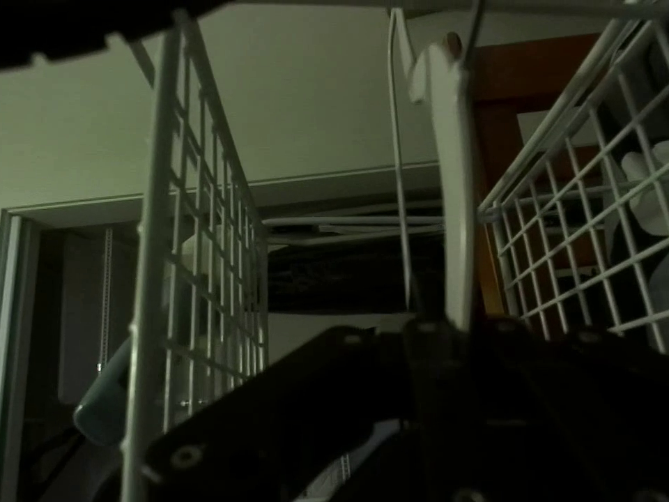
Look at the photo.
The surface at (35, 394) appears at a camera distance of 1.55 m.
distance from the surface at (640, 88) to the surface at (325, 347) is roughly 0.46 m
The distance from the camera to the surface at (325, 347) is 0.12 m.
The surface at (114, 171) lies at roughly 1.46 m from the camera.
The distance between the lens and the surface at (362, 147) is 1.46 m.
